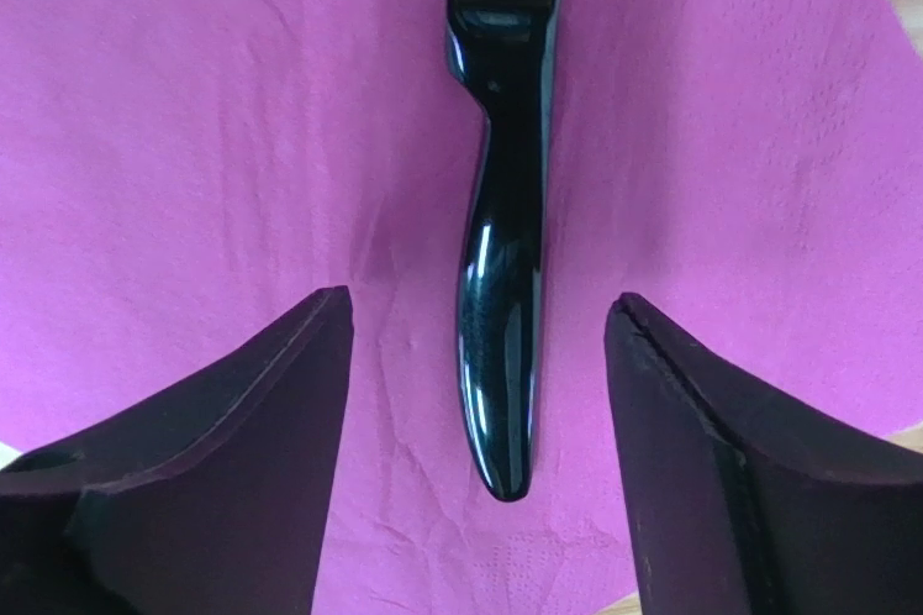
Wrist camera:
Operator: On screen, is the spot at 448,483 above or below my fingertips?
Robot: below
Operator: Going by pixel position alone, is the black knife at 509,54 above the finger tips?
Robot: yes
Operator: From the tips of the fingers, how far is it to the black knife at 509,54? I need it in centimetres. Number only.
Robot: 4.7
